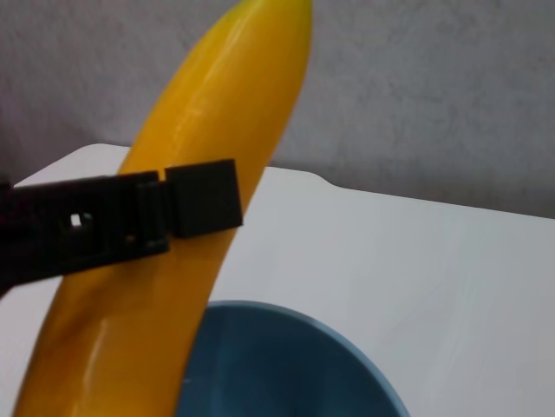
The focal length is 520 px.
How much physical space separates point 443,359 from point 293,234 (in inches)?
7.69

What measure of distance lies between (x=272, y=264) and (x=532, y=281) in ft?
0.692

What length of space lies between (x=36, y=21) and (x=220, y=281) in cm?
52.0

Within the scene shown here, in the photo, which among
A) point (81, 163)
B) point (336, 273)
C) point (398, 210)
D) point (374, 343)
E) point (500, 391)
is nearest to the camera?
point (500, 391)

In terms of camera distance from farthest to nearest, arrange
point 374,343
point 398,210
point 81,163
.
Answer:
point 81,163 > point 398,210 > point 374,343

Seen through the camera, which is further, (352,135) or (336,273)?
(352,135)

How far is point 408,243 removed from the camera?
470mm

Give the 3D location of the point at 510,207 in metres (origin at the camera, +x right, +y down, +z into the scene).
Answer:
(0.223, -0.002, 0.520)

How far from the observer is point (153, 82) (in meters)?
0.693

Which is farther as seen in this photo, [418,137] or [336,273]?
[418,137]

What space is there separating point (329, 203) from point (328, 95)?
120 mm

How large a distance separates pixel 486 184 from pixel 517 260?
112 millimetres

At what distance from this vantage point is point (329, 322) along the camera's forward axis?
1.316 ft

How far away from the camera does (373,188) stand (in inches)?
23.45

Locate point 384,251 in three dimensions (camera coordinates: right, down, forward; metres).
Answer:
(0.090, 0.037, 0.465)

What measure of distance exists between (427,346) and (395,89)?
265 mm

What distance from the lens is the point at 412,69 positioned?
1.660 ft

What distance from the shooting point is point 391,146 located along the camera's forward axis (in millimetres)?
557

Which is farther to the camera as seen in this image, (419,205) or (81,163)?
(81,163)

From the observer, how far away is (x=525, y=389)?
12.99 inches

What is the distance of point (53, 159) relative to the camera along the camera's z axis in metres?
0.905

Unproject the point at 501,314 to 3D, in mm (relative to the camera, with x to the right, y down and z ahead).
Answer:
(158, 76, 385)

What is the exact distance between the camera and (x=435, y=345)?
0.369 meters
